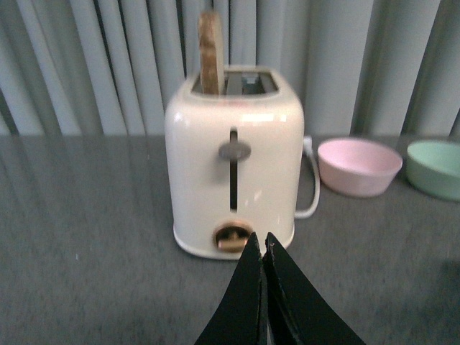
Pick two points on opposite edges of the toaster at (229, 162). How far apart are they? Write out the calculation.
True size ≈ 11.9 cm
Opposite edges: (167, 162), (300, 162)
Apparent size = 300 - 167 = 133 px
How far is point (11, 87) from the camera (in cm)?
57.4
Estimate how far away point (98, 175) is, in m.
0.466
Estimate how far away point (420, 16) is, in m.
0.492
